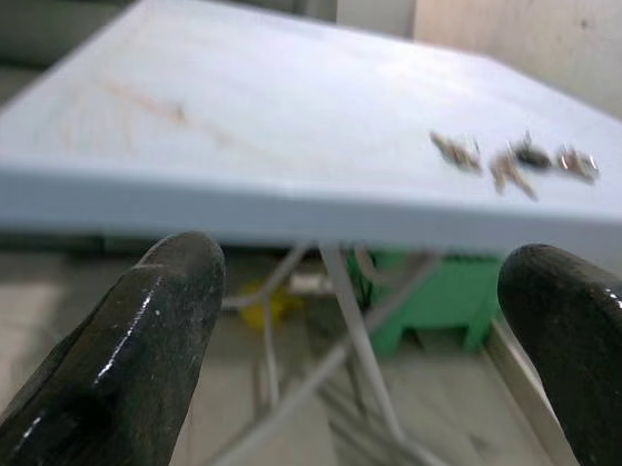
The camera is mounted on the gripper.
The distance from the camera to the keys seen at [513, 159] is 426 mm.
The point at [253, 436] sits 844 mm from the camera.
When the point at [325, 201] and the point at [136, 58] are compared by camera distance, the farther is the point at [136, 58].
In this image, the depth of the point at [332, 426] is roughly 978 mm.
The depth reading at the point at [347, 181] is 319 mm.
